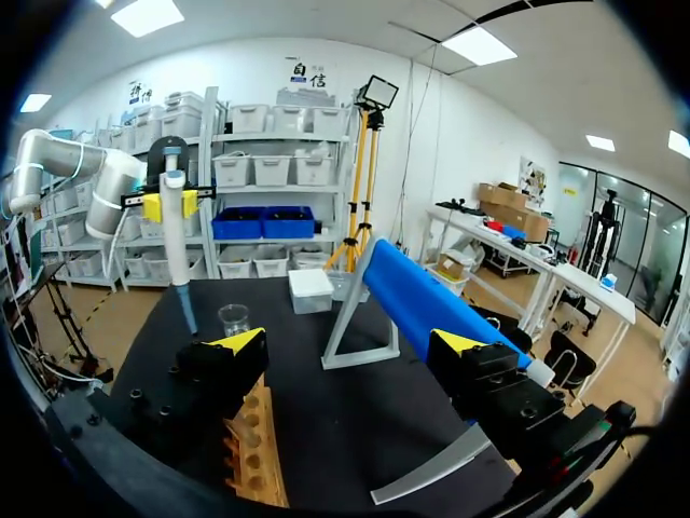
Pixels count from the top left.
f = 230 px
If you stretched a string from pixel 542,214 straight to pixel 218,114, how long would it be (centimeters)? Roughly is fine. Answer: 575 centimeters
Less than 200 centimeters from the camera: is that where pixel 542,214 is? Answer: no
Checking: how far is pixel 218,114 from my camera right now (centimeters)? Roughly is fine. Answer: 149 centimeters
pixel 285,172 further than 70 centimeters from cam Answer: yes
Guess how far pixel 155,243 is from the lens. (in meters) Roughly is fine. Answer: 1.47 meters
